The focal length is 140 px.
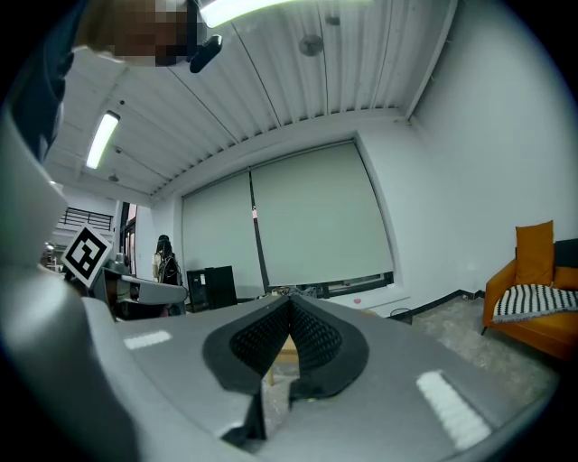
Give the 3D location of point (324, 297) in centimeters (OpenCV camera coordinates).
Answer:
(42.9, 91.0, 164.5)

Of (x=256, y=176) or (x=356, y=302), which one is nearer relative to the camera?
(x=356, y=302)

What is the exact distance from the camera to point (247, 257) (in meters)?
1.916

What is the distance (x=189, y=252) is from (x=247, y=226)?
4.677ft

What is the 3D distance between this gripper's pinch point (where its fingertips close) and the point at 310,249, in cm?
165.8

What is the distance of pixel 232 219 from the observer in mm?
2055

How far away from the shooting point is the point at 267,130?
1.743 m

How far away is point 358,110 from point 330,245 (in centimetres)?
199.0

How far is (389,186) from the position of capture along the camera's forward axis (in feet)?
4.516

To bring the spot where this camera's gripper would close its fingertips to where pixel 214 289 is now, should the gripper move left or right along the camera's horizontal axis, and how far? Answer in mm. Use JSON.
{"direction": "left", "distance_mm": 799}

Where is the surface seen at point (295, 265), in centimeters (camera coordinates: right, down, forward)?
(5.0, 50.2, 177.2)

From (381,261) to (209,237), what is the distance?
2.604 meters

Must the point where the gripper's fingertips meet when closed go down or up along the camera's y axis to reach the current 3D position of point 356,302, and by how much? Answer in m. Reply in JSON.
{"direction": "down", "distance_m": 0.784}

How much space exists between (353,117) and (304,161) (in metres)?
0.951

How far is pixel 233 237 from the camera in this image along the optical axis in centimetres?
201.2

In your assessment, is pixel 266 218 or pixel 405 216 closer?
pixel 405 216

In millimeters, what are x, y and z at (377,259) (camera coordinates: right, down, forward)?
(1044, 380, 1470)

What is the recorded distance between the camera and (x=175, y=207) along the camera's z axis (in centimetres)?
226.7

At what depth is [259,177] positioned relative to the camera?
2027 mm

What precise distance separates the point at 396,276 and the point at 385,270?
0.170 m

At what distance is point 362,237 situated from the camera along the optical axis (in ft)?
5.103

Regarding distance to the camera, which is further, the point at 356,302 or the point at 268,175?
the point at 268,175

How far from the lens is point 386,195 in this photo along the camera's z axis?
4.525 ft

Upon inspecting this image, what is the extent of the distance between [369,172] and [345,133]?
65.6 centimetres

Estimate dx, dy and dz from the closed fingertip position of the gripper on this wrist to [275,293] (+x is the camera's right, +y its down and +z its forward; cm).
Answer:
(-19.0, 74.8, 144.8)
